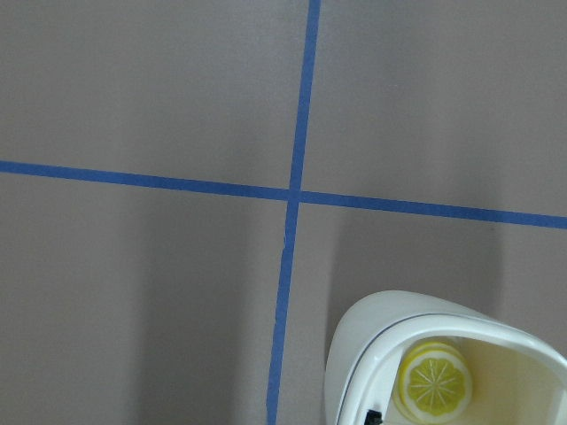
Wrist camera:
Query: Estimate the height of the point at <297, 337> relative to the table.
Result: approximately 0.0 cm
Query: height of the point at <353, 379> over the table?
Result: approximately 13.0 cm
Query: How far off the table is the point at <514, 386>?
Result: approximately 6.3 cm
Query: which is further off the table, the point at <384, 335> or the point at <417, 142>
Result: the point at <384, 335>
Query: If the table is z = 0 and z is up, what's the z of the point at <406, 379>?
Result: approximately 1.8 cm
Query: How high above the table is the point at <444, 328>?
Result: approximately 13.8 cm
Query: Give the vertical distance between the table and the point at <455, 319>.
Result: approximately 13.4 cm
